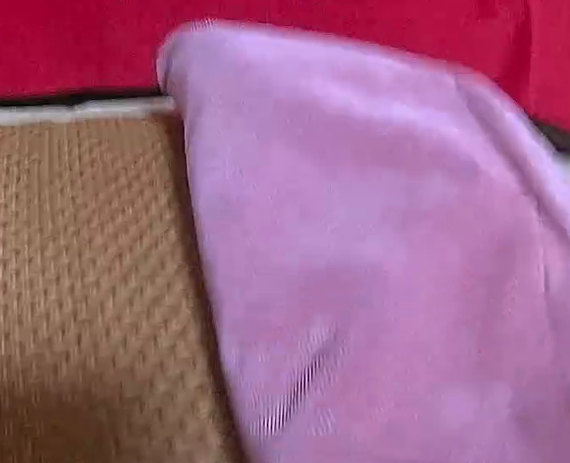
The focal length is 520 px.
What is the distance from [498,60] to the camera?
20.45 inches

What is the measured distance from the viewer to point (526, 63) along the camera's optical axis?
538mm

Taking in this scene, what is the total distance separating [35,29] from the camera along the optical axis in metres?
0.339

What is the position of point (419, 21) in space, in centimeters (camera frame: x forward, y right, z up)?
(47.0, 12.8, 21.2)

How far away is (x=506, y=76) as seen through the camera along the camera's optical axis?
527 millimetres

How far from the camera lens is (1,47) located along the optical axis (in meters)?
0.330

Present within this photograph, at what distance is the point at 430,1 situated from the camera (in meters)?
0.471

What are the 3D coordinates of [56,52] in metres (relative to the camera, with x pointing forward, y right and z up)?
(0.347, -0.167, 0.141)

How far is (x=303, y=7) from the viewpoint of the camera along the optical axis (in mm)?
421

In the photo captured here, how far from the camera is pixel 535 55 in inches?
21.48

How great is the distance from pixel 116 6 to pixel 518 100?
429 mm

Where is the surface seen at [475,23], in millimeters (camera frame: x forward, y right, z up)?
(499, 199, 231)

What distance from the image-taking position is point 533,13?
1.757 feet
